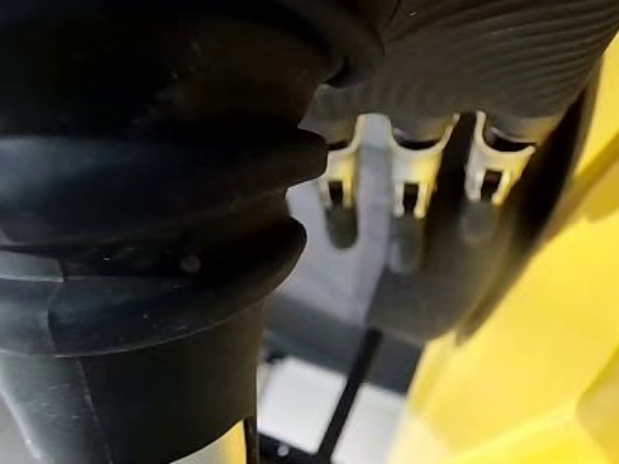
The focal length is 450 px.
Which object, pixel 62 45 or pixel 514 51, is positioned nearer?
pixel 62 45

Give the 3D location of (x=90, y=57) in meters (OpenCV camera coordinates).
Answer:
(-0.019, -0.015, 0.045)

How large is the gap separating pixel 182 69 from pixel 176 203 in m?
0.013

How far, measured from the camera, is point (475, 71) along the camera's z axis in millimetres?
77

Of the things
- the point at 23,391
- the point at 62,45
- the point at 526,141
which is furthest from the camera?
the point at 526,141

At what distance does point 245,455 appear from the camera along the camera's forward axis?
0.084 meters

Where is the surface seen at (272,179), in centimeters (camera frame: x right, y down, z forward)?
(-0.4, -0.6, 6.0)

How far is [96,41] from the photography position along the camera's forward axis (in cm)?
4.5

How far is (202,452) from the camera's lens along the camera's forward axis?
75 mm

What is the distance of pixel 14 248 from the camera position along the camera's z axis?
0.175 ft

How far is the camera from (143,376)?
65mm

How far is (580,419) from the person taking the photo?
0.119m

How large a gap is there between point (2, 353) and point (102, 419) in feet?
0.052

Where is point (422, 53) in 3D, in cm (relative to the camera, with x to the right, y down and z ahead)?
(1.8, -2.7, 7.4)

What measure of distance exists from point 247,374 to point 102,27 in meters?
0.055

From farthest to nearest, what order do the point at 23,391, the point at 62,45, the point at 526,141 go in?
the point at 526,141 → the point at 23,391 → the point at 62,45

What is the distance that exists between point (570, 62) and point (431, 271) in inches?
4.07

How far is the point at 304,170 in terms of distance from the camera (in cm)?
6.6

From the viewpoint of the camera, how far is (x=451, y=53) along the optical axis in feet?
0.242

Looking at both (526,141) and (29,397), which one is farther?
(526,141)

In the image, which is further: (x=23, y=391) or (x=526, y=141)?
(x=526, y=141)

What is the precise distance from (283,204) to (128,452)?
0.045 meters

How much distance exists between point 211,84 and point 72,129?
1.4 centimetres
